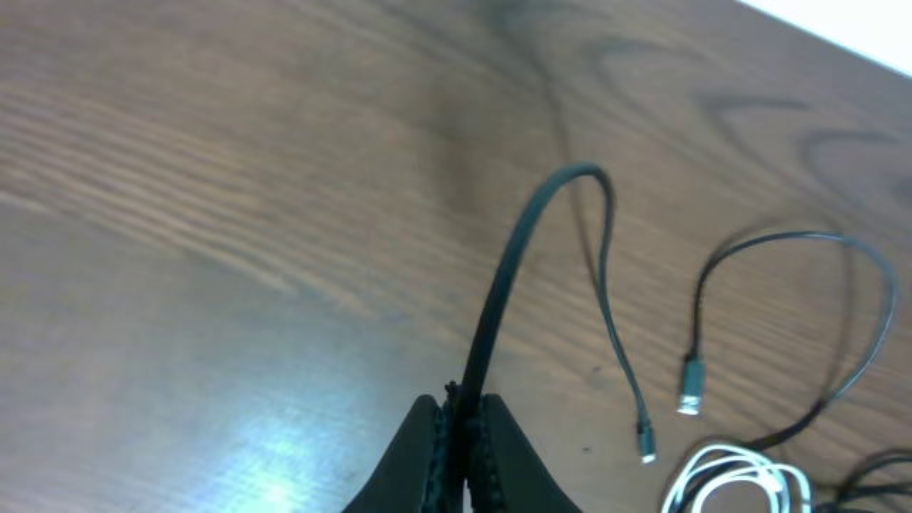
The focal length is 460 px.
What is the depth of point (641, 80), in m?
0.376
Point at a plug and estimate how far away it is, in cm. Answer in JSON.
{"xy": [694, 369], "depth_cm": 36.0}
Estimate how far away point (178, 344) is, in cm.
30.7
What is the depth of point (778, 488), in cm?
36.6
